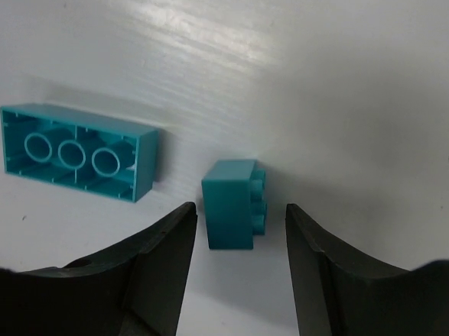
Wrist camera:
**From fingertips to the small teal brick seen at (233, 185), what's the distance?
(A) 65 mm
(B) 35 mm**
(B) 35 mm

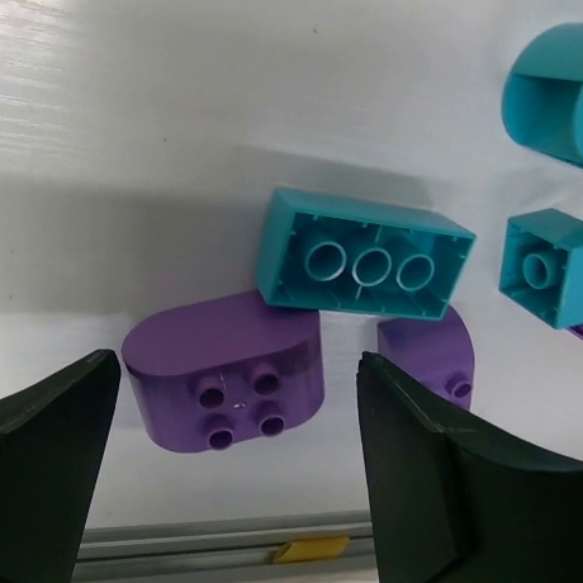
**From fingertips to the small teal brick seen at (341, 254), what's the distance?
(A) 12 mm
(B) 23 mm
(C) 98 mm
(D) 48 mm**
(D) 48 mm

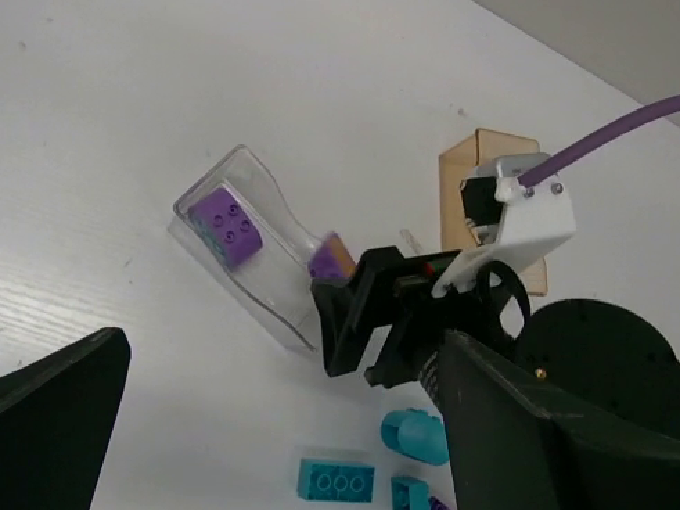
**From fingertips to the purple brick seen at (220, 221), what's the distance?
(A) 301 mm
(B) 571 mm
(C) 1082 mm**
(A) 301 mm

